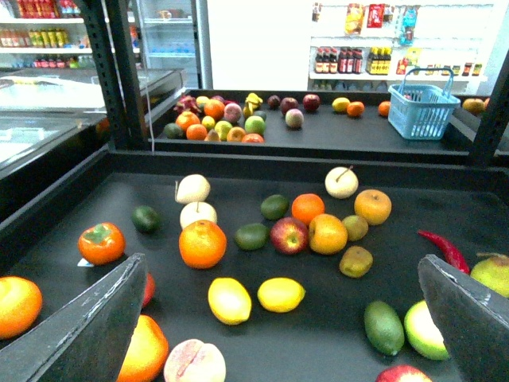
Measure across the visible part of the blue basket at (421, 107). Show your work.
True span ≈ 30.7 cm
Opposite edges: (390, 103), (459, 103)
Span in the image = 459 - 390 = 69 px
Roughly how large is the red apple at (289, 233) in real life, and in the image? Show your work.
True span ≈ 8.0 cm
Opposite edges: (289, 216), (289, 254)
Span in the image = 254 - 216 = 38 px
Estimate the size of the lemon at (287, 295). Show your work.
True span ≈ 8.2 cm
Opposite edges: (258, 295), (304, 295)
Span in the image = 304 - 258 = 46 px
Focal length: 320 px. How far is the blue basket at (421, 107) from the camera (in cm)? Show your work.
Distance from the camera = focal length × true span / span in the image = 320 × 30.7 / 69 = 142.4 cm
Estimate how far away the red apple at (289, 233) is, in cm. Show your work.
Distance from the camera = focal length × true span / span in the image = 320 × 8.0 / 38 = 67.4 cm
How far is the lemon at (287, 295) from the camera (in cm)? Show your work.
Distance from the camera = focal length × true span / span in the image = 320 × 8.2 / 46 = 57.0 cm
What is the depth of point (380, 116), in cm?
170.5
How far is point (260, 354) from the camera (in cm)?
50.0
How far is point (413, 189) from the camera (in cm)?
92.5
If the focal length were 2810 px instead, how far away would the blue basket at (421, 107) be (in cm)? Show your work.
Distance from the camera = focal length × true span / span in the image = 2810 × 30.7 / 69 = 1250.2 cm
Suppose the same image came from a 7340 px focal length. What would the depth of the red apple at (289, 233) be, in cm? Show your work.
Distance from the camera = focal length × true span / span in the image = 7340 × 8.0 / 38 = 1545.3 cm
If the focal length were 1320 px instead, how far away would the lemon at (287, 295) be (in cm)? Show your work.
Distance from the camera = focal length × true span / span in the image = 1320 × 8.2 / 46 = 235.3 cm
